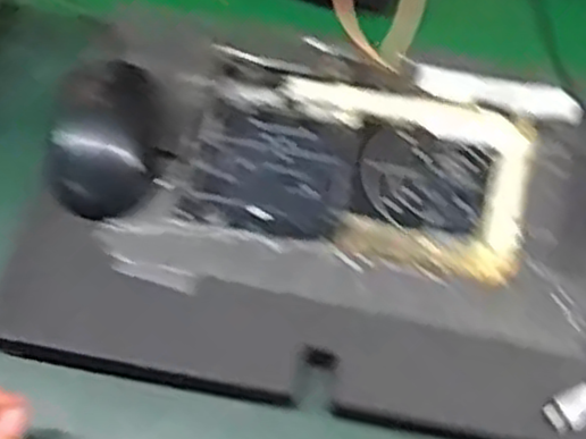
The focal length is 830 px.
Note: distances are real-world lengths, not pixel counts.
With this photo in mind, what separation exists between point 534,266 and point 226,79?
23.6cm

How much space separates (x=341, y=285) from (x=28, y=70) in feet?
0.844

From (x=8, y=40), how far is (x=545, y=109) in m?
0.366

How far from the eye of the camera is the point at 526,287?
482 millimetres

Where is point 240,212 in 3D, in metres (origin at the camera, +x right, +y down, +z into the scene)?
(-0.032, -0.004, 0.512)

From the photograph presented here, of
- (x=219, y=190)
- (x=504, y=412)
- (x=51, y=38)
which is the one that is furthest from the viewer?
(x=51, y=38)

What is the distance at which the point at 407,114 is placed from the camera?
55.0cm

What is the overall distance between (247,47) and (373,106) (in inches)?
3.92

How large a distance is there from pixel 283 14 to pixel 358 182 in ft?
0.524

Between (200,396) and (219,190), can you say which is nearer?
(200,396)

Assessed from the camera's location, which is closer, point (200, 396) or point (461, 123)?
point (200, 396)

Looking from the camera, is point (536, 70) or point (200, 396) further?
point (536, 70)

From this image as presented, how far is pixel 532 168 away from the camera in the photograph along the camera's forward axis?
1.730ft

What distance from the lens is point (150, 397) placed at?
471mm

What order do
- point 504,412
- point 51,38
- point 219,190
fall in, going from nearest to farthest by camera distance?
point 504,412 → point 219,190 → point 51,38

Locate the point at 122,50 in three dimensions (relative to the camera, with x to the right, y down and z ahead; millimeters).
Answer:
(-114, -113, 564)

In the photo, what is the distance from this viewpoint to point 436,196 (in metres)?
0.518

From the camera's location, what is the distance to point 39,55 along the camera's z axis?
0.568m

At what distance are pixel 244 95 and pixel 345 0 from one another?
10.1cm

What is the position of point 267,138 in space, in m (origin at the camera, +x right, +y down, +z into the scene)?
(-0.016, -0.052, 0.541)

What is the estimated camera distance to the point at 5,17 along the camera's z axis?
23.24 inches

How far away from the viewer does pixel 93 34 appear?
57.7 centimetres

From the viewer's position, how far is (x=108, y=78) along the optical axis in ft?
1.779
